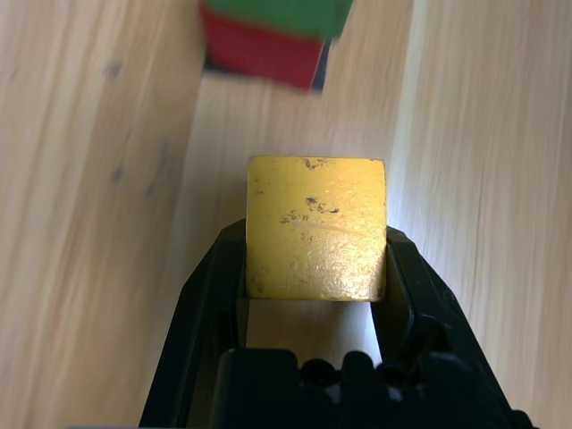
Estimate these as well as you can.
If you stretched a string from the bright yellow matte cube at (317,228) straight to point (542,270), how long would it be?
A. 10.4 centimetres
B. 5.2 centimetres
A. 10.4 centimetres
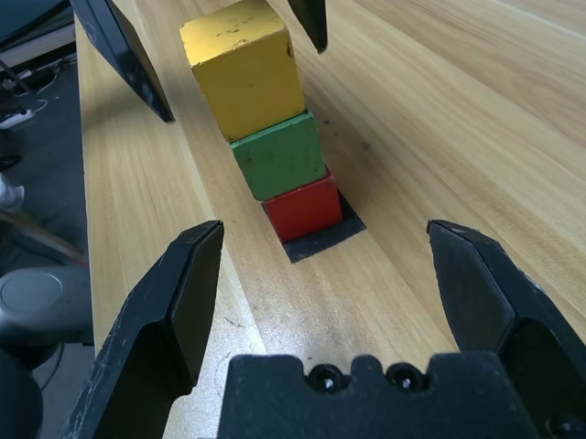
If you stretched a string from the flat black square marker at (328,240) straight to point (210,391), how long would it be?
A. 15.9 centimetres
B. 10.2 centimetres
B. 10.2 centimetres
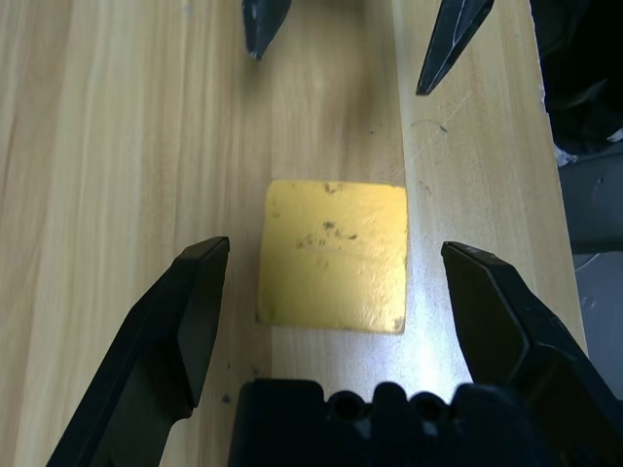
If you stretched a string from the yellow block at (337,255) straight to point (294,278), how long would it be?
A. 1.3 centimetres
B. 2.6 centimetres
A. 1.3 centimetres
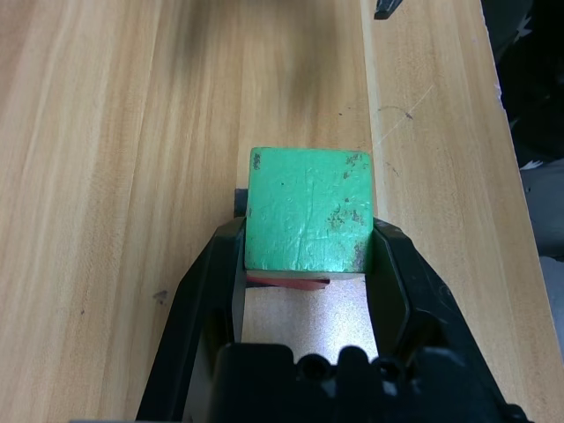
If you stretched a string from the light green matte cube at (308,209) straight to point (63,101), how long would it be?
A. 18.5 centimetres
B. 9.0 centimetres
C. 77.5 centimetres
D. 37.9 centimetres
A. 18.5 centimetres
